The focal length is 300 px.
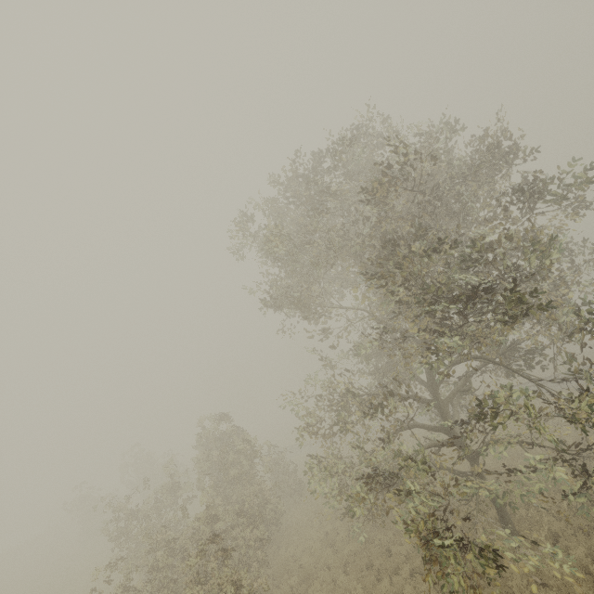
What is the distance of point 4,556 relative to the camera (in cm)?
3241

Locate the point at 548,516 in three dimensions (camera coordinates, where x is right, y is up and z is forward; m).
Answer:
(9.20, -8.01, 10.84)

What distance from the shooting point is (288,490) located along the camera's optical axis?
20.9 m

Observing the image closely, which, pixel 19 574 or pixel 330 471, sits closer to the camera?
pixel 330 471

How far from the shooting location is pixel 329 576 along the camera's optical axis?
12195mm

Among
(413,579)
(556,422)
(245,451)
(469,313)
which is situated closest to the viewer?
(469,313)

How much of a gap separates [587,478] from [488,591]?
474cm

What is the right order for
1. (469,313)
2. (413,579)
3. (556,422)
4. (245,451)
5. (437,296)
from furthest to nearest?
(556,422)
(245,451)
(413,579)
(469,313)
(437,296)

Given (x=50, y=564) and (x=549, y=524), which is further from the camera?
(x=50, y=564)

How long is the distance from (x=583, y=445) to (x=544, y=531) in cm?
804

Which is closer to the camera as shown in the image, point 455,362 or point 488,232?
point 488,232

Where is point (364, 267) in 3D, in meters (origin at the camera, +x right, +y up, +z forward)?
(2.09, 0.91, 9.23)

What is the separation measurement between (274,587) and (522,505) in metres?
11.3

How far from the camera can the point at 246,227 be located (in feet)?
38.2

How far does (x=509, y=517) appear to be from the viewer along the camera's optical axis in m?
10.8

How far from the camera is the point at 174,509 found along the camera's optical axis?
56.7ft

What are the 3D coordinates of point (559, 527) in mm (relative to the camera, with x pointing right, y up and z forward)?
(9076, -7984, 10281)

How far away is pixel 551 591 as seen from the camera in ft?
27.7

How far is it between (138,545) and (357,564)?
1161cm

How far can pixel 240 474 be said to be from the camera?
1678 centimetres
